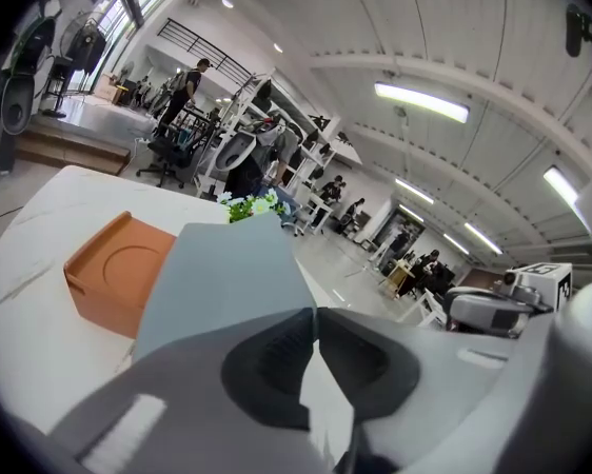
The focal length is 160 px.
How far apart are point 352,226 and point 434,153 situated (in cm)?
350.7

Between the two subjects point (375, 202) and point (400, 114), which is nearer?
point (400, 114)

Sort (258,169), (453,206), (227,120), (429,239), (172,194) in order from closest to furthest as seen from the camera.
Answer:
(172,194), (258,169), (227,120), (453,206), (429,239)

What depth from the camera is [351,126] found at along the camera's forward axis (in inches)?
131.03

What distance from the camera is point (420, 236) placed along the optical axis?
495.3cm

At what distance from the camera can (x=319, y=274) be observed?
2325 mm

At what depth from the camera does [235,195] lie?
5.394ft

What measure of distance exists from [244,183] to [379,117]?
297.2 cm

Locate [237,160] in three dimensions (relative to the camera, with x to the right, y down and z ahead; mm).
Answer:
(-550, -701, 1348)

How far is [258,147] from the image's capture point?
1.43 metres

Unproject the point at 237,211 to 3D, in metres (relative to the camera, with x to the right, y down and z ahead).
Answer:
(-0.120, -0.052, 0.315)

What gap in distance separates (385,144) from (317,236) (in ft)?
9.09

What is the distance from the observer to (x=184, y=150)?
1.67 m

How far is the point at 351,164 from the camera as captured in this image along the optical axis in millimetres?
5025

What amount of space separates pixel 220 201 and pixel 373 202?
5618 mm

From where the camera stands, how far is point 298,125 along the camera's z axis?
8.639 feet

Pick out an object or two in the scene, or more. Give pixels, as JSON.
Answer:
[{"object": "cover", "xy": [222, 275]}, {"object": "orange box", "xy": [116, 275]}]
